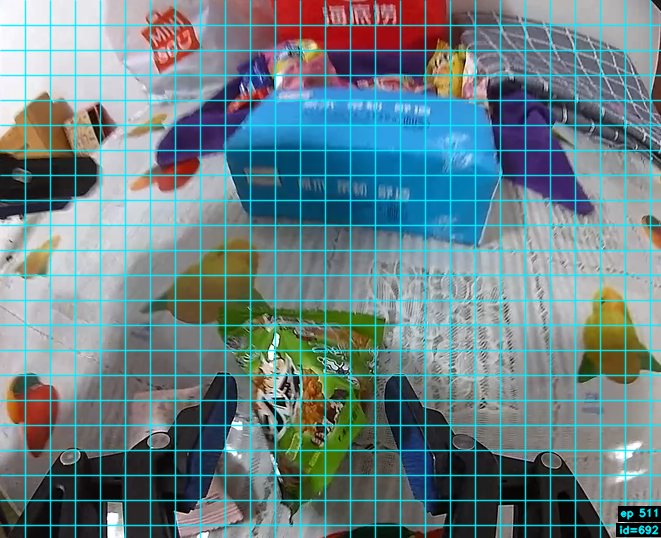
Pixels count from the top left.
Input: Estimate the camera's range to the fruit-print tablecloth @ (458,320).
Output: Approx. 5.7 inches
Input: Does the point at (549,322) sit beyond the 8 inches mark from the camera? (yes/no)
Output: No
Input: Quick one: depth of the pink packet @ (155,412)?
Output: Approx. 5.0 inches
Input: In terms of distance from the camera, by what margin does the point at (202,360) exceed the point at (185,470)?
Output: Approx. 3.4 inches
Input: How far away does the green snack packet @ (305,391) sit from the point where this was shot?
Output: Approx. 3.4 inches
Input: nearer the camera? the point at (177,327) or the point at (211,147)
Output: The point at (177,327)
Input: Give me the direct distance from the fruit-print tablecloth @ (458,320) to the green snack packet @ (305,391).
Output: Approx. 3.7 inches
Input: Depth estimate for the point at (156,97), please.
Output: Approx. 16.5 inches
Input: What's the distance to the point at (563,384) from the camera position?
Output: Approx. 4.6 inches
